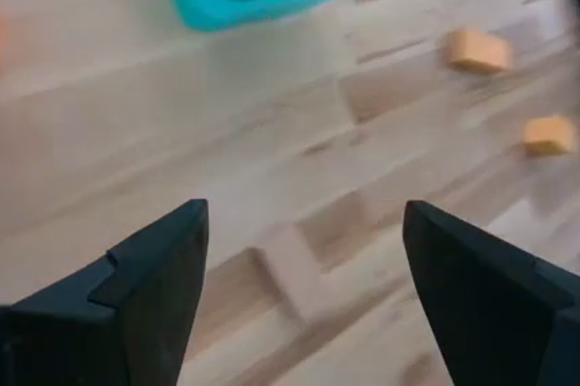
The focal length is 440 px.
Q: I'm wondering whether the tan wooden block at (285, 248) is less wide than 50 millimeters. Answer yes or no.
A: Yes
